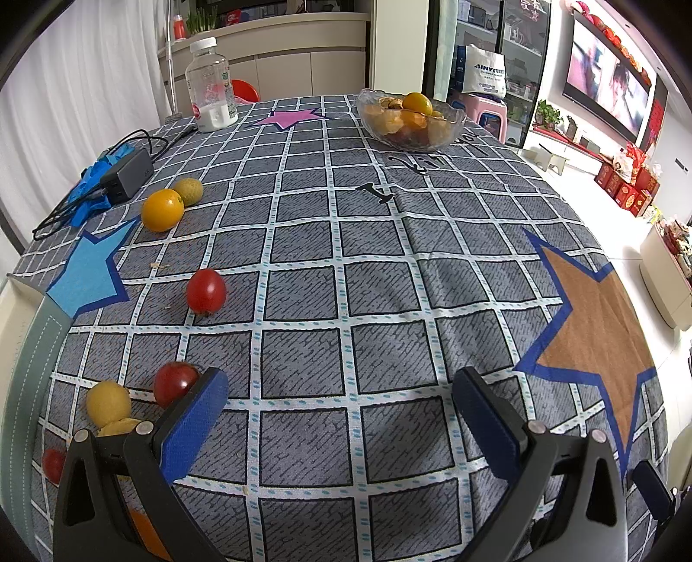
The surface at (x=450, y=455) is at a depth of four inches.
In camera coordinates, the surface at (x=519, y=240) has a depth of seven inches.
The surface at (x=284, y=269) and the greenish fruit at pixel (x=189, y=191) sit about five inches from each other.
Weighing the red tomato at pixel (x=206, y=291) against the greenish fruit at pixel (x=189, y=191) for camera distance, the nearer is the red tomato.
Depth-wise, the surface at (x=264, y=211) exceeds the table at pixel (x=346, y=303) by two inches.
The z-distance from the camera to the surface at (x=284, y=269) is six inches.
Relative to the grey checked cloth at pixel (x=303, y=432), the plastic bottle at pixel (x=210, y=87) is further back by six inches.
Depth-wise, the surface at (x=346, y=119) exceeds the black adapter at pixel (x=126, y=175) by four inches.
